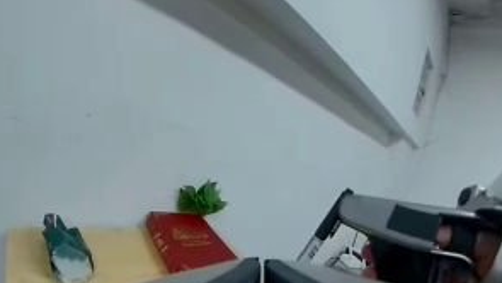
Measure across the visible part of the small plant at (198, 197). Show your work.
Physical size ≈ 15.2 cm
Endpoints: (177, 197), (222, 197)
Size in the image = 222 − 177 = 45 px
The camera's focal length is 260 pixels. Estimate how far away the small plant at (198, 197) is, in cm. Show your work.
Depth = focal length × physical size / size in the image = 260 × 15.2 / 45 = 87.8 cm
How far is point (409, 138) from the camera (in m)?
2.19
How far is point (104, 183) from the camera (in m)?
0.61
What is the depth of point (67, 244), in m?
0.39
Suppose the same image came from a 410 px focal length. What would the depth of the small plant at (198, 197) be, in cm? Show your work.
Depth = focal length × physical size / size in the image = 410 × 15.2 / 45 = 138.5 cm
